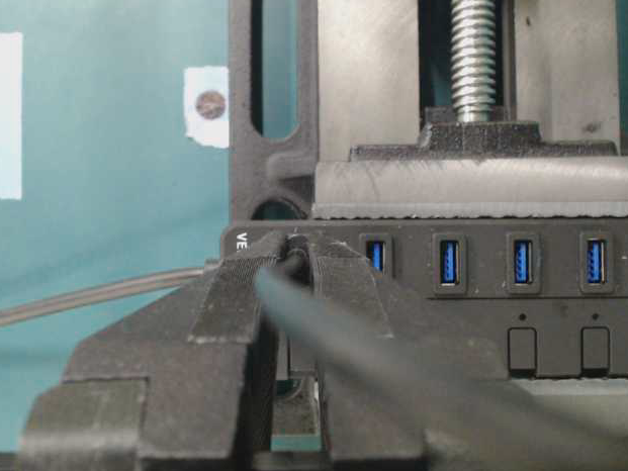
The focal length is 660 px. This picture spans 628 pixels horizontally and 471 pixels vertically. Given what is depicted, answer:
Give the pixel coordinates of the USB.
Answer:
[294, 245]

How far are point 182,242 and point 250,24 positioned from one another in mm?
82

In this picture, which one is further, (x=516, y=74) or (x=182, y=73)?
(x=182, y=73)

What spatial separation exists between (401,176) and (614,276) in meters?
0.066

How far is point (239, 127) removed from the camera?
23.3 cm

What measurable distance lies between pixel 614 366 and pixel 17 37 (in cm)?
23.1

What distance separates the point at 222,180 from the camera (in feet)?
0.793

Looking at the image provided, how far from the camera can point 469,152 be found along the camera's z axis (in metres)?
0.193

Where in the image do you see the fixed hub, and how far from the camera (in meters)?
(561, 341), 0.185 meters

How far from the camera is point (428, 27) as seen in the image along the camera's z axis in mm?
237

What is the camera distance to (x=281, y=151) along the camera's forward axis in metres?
0.231

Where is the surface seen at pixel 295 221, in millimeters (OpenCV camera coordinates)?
(-5, -4, 190)

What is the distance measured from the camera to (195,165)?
0.242 metres

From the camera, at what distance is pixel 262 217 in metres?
0.235

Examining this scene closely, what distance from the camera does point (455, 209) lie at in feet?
0.615

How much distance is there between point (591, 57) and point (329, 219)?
0.340ft

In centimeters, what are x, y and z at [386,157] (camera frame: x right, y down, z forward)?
(2.1, -2.3, 19.0)

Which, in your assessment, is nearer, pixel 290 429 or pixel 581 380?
pixel 581 380

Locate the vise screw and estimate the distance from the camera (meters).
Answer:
(475, 52), 0.199 meters

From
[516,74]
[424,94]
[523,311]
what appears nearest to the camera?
[523,311]
